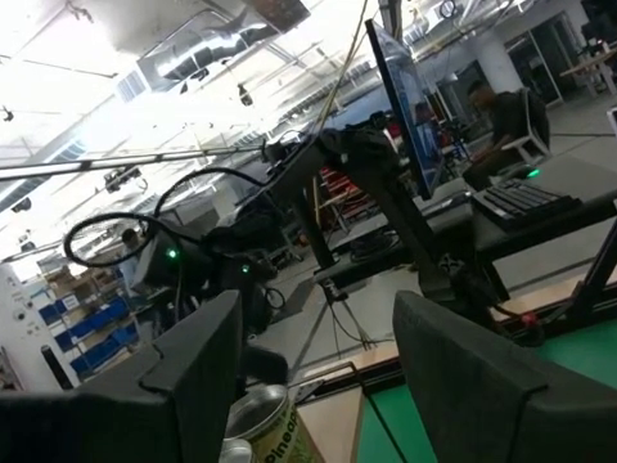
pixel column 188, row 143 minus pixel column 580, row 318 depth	174.9 inches
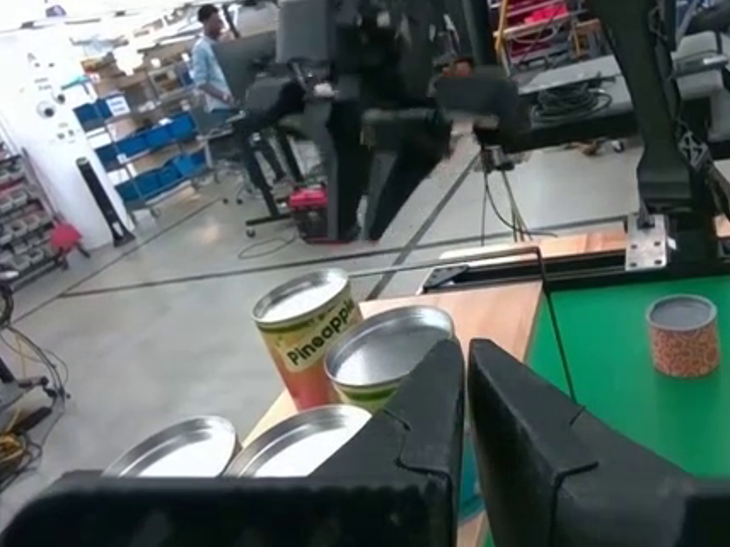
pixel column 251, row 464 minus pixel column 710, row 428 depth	-9.0 inches
